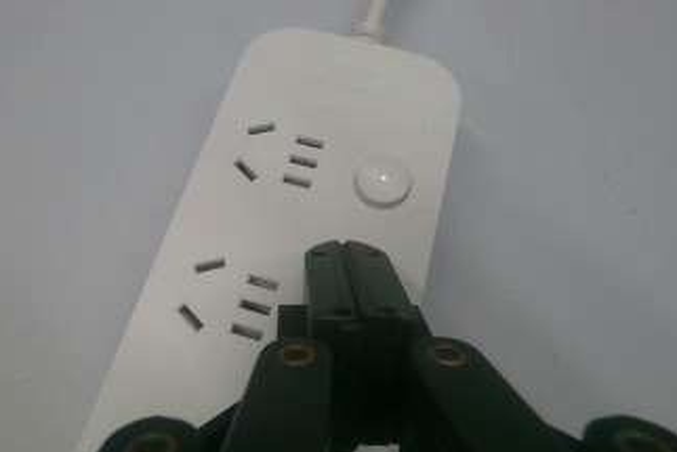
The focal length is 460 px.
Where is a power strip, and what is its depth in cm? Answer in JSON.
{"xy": [320, 169], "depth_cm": 12.4}
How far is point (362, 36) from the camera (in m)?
0.15
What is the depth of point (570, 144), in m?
0.16
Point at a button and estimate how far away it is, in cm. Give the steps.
Position in the image: (383, 181)
Opposite edges: (356, 181), (411, 181)
Size in pixels = 411 − 356 = 55 px
Actual size ≈ 1.4 cm
Depth = focal length × actual size / size in pixels = 460 × 1.4 / 55 = 11.7 cm
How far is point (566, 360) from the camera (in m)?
0.14
